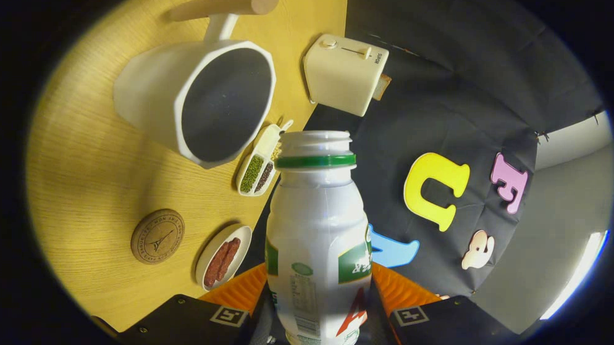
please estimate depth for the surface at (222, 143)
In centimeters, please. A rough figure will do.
12
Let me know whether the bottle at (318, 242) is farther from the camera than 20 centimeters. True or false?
false
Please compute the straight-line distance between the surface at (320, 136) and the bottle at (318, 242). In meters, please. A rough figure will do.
0.05
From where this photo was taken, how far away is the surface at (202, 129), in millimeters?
116
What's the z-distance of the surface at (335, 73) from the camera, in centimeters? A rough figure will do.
36
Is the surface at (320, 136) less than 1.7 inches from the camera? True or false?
false
